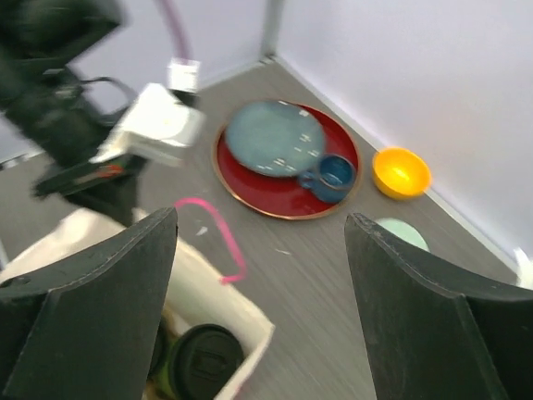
In camera coordinates, the blue mug has a depth of 71.2 cm.
To fit around the blue mug, the fingers should spread 7.9 cm.
The camera's distance to the red tray comes out to 69.4 cm.
